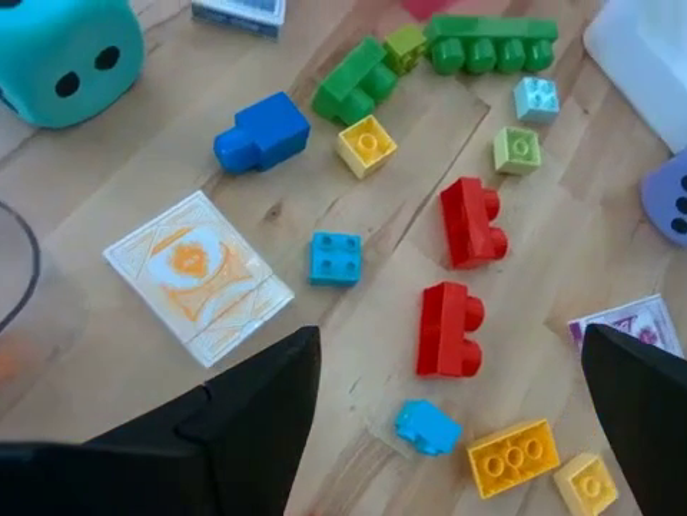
In the wrist camera image, does the small orange card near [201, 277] need to be moved right or left to be at the long green block near [359, 83]? -> Right
In the camera view, which horizontal direction from the yellow block near [367, 145] is the gripper in? -> Right
For reaching the small orange card, does the long green block near [359, 83] go up or down in the picture? -> Down
The yellow block near [367, 145] stays where it is. Does the small orange card need to move up or down in the image to get there? -> Up
Is a 10 in forward movement of the gripper going to overshoot the small orange card with the fingertips? Reply YES or NO. -> YES
